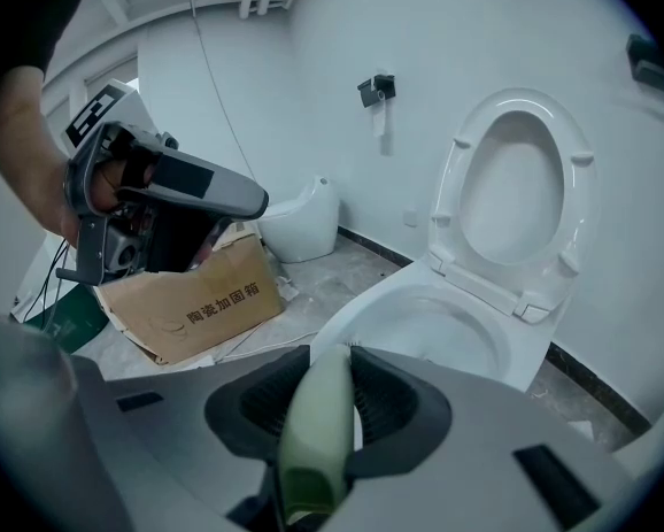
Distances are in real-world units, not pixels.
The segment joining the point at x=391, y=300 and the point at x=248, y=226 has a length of 0.775 meters.
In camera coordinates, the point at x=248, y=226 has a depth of 0.836 meters.
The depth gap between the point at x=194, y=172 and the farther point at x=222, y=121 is 1.074 meters.
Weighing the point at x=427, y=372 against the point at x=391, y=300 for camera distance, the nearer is the point at x=427, y=372.
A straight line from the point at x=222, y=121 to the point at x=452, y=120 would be 1.800 meters long.
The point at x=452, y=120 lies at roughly 0.491 meters from the camera.
